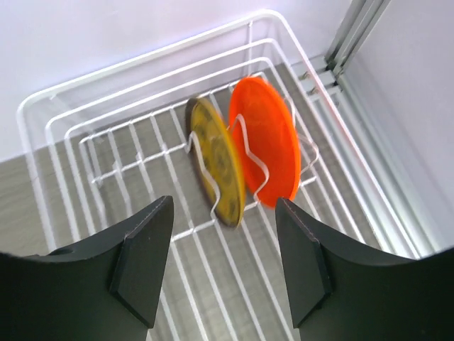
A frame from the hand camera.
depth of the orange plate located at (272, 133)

0.281 m

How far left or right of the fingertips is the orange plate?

right 0.047 m

